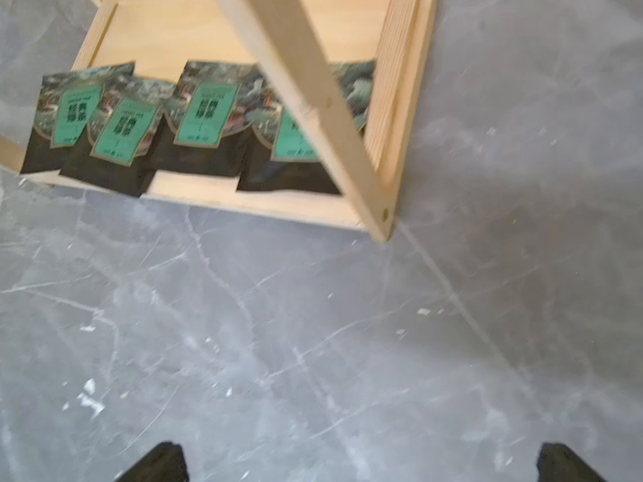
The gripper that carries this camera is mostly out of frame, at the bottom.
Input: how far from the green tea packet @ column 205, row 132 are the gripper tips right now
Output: approx. 0.237 m
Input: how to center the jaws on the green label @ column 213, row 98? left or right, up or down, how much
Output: 0.105 m left, 0.056 m up
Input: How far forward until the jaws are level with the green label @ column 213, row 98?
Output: approx. 0.228 m
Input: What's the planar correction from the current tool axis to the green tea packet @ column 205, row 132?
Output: 0.107 m left, 0.037 m up
